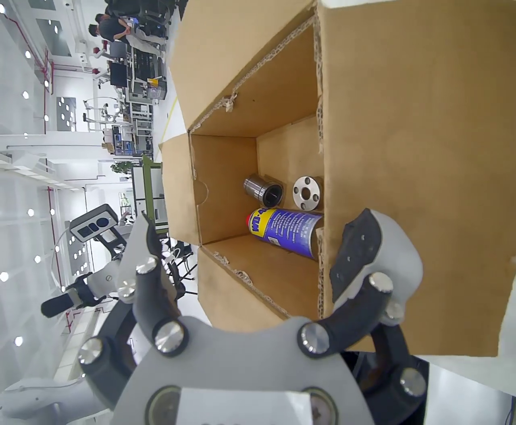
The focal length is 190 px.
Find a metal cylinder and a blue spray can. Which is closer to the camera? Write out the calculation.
Metal cylinder: pixel (263, 192), depth ~ 36.0 cm
Blue spray can: pixel (286, 230), depth ~ 29.5 cm
Comparison: 29.5 < 36.0
Closer: blue spray can
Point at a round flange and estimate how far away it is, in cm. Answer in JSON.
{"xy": [308, 194], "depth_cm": 31.8}
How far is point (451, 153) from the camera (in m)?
0.095
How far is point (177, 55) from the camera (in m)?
0.287
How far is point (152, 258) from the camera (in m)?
0.085
